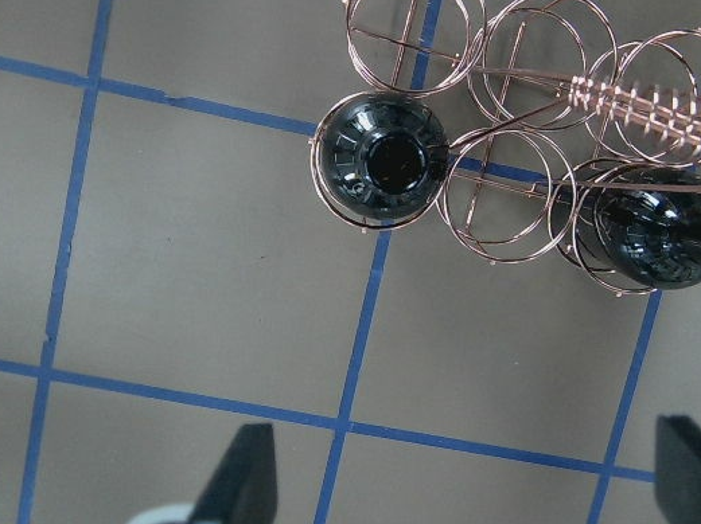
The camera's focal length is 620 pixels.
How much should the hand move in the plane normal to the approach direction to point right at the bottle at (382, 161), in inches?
1 in left, 3 in up
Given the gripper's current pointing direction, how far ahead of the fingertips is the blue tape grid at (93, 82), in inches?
13 in
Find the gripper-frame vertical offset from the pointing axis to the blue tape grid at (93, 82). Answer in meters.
0.12 m up
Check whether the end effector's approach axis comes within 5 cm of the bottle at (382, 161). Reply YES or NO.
NO
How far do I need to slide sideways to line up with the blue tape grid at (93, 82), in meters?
0.26 m left
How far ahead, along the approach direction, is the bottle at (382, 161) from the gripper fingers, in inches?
4 in
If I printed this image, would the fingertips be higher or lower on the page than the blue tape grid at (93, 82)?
lower
